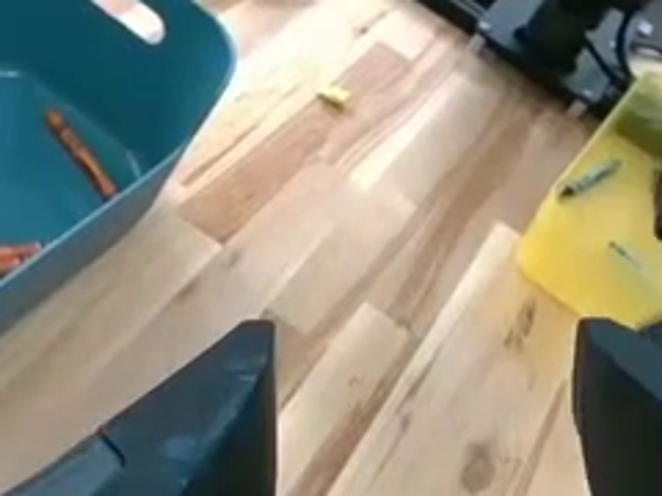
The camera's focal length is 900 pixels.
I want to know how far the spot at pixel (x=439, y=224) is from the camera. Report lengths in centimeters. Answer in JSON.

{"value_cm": 63.1}

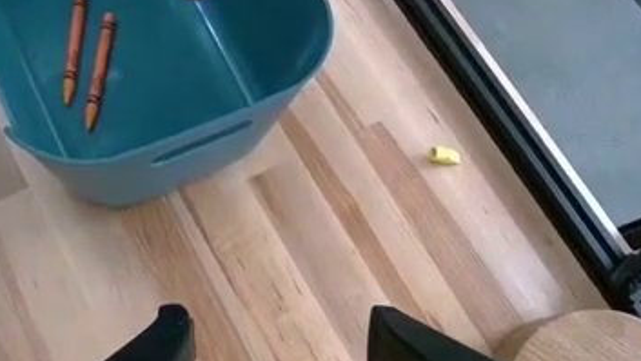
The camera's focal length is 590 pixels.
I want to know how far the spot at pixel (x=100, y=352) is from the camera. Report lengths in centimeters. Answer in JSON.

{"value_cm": 34.8}

